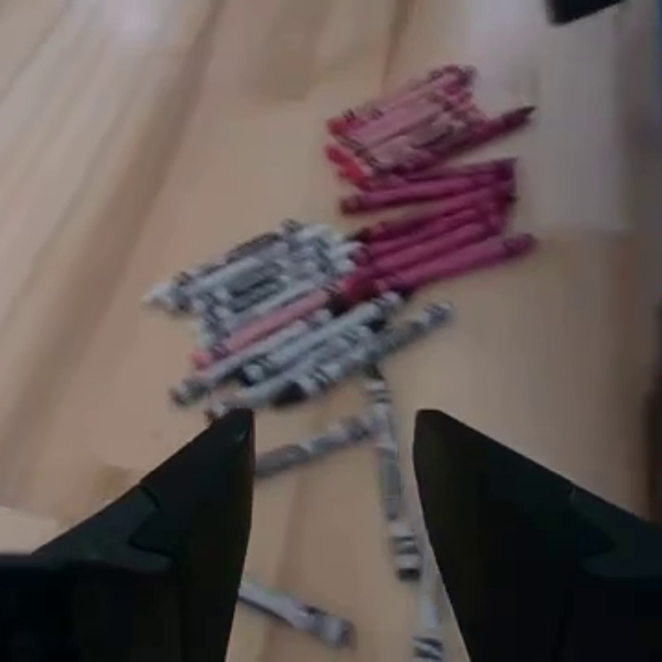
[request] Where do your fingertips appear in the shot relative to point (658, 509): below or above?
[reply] above
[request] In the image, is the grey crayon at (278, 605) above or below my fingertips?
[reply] below
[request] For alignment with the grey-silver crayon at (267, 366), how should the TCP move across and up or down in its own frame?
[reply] 1.8 centimeters left; 4.6 centimeters down
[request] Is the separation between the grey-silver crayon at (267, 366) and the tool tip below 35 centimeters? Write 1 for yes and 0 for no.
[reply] 1
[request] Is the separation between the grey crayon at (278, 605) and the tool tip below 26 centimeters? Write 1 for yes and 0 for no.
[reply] 1
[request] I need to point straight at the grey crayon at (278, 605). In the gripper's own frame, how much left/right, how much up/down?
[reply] 1.3 centimeters left; 10.8 centimeters down
